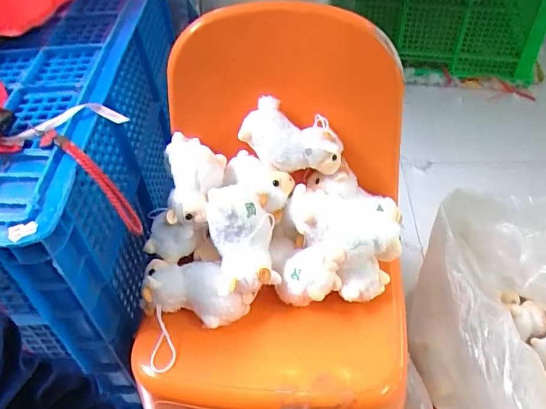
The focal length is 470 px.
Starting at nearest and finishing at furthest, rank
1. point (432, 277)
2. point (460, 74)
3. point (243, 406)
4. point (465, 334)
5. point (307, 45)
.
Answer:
point (243, 406), point (307, 45), point (465, 334), point (432, 277), point (460, 74)

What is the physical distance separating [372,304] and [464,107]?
3.327ft

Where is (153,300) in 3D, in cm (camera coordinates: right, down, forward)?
(-14.0, 11.3, 56.4)

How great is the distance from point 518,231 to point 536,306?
0.151 meters

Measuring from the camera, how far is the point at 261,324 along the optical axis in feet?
1.915

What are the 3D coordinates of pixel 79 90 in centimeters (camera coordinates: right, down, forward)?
(-22.4, -13.2, 55.9)

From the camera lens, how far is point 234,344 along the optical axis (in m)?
0.563

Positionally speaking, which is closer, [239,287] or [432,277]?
[239,287]

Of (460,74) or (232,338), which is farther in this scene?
(460,74)

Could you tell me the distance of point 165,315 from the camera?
580 millimetres

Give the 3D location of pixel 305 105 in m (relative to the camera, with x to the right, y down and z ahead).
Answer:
(0.051, -0.152, 0.723)

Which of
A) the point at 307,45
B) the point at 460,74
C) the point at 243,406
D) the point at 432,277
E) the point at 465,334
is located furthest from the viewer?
the point at 460,74

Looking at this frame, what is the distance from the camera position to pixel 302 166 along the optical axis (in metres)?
0.597

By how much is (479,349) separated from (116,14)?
69.3 cm

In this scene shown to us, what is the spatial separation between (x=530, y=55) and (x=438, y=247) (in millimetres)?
972

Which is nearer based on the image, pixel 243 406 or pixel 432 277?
pixel 243 406

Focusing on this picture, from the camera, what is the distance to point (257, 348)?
1.828ft

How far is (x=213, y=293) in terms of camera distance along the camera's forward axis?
1.808 feet

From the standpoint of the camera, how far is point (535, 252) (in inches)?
27.85

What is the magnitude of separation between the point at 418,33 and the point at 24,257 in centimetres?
126.9

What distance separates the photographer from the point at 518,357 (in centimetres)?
61.0

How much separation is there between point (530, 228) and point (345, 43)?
0.440 m

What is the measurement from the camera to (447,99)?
1402 mm
